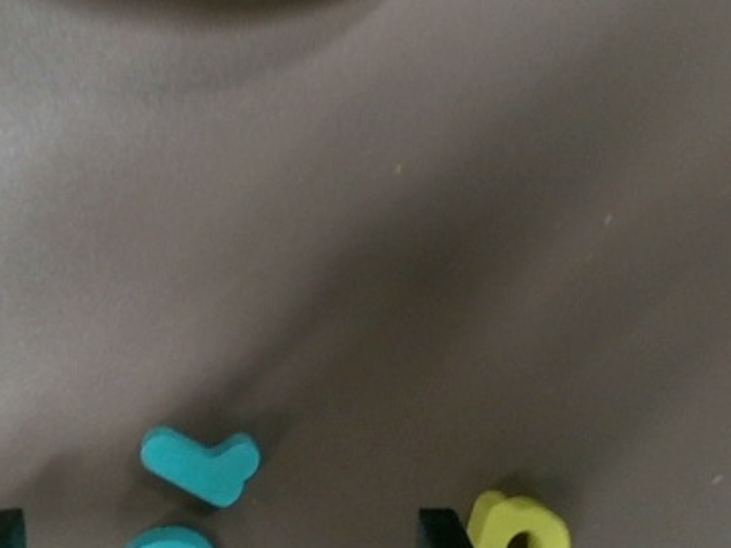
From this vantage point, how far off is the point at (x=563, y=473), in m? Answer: 0.217m
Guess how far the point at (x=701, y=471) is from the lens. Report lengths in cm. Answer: 22.8cm
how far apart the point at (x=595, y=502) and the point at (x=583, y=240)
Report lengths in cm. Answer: 7.0cm
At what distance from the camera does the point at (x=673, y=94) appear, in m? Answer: 0.215m
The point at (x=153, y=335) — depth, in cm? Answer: 18.3cm
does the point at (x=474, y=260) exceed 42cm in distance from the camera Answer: no
